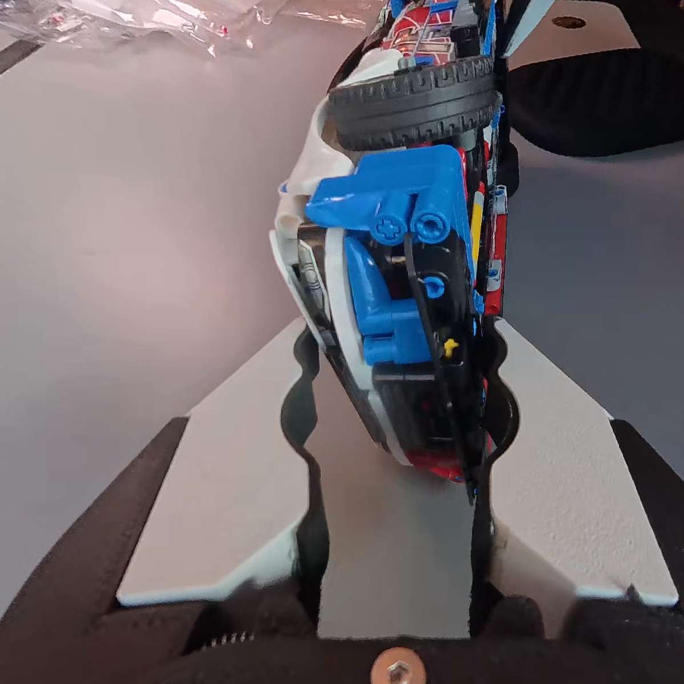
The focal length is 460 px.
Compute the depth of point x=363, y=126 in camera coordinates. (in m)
0.110 metres

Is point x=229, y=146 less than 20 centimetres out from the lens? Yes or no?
no

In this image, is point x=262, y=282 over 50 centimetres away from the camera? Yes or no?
no

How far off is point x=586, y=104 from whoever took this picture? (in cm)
32.6 centimetres

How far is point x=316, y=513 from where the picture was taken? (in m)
0.074 metres

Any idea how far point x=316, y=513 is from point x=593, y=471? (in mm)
48 millimetres

